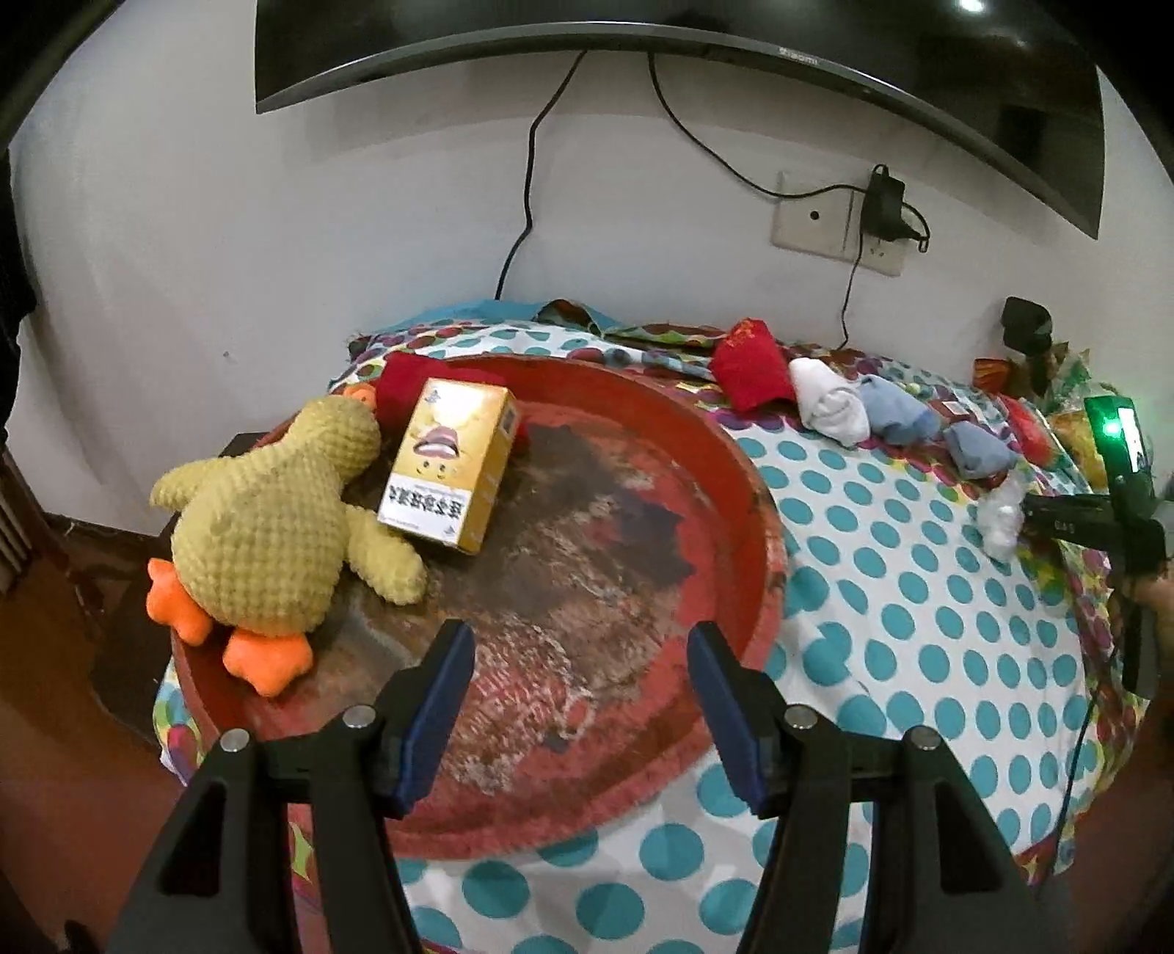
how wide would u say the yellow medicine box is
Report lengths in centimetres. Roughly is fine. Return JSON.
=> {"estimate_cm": 6}
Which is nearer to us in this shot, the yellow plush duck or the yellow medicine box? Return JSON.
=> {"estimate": "yellow plush duck"}
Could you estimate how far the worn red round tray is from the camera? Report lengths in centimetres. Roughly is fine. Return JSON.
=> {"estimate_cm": 20}
